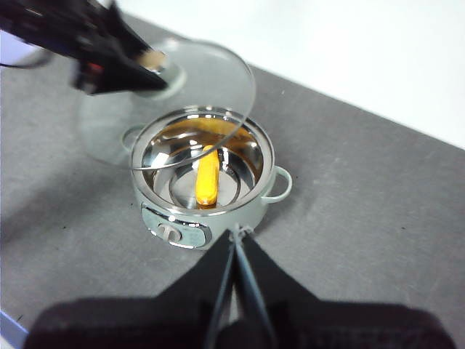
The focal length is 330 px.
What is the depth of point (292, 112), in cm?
80.7
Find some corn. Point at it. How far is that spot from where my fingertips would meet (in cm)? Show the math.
Where the fingertips would meet: at (237, 236), depth ≈ 13.4 cm
Corn: at (208, 179), depth ≈ 56.1 cm
Forward = object depth - fingertip depth = 56.1 - 13.4 = 42.7 cm
Right of the fingertips ≈ -5.0 cm
Down from the fingertips ≈ -1.6 cm
Distance = √(forward² + right² + down²) = √(42.7² + (-5.0)² + (-1.6)²) = 43.0 cm
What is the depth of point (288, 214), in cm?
63.8
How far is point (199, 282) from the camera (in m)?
0.086
